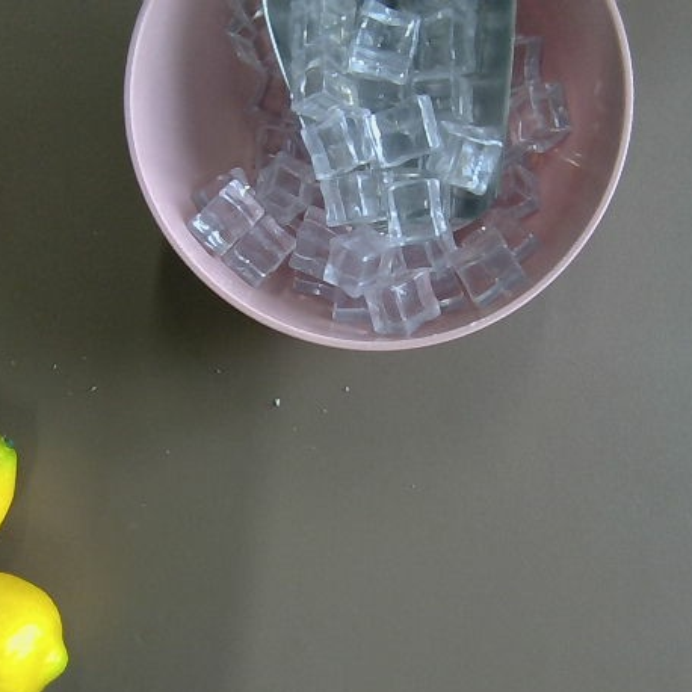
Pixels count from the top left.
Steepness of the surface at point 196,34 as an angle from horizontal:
76 degrees
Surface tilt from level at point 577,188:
79 degrees
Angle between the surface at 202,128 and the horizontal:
66 degrees
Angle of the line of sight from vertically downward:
2 degrees
